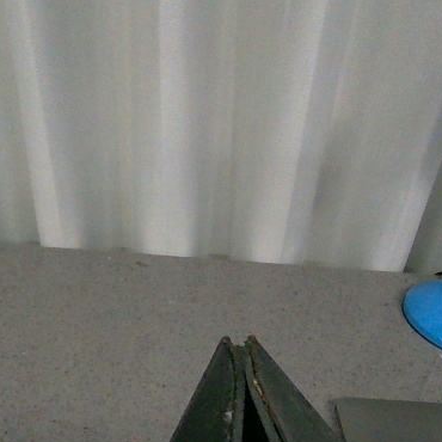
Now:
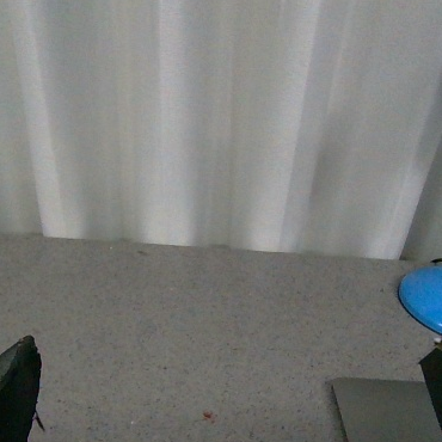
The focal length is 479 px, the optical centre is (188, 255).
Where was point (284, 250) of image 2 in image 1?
[286, 261]
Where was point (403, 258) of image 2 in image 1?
[406, 271]
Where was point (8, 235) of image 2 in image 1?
[5, 245]
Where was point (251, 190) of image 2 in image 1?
[253, 201]
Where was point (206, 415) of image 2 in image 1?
hidden
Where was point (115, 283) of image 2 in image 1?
[113, 296]
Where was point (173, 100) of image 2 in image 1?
[174, 109]
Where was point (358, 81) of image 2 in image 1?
[363, 91]
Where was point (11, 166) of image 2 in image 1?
[8, 174]
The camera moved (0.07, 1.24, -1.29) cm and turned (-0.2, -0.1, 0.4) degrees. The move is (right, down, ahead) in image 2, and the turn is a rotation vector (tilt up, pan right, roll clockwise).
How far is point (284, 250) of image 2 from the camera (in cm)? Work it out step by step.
In image 1: (286, 261)
Lens distortion: small
Corrected for the turn = (286, 261) rotated by (0.2, 0.1, -0.4) degrees = (287, 259)
Disparity in y = 259 - 250 = 9 px, too small to triangulate
Depth ~ 66.0 cm
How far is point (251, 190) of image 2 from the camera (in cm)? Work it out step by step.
In image 1: (253, 201)
Lens distortion: small
Corrected for the turn = (253, 201) rotated by (0.2, 0.1, -0.4) degrees = (253, 199)
Disparity in y = 199 - 190 = 9 px, too small to triangulate
Depth ~ 62.1 cm
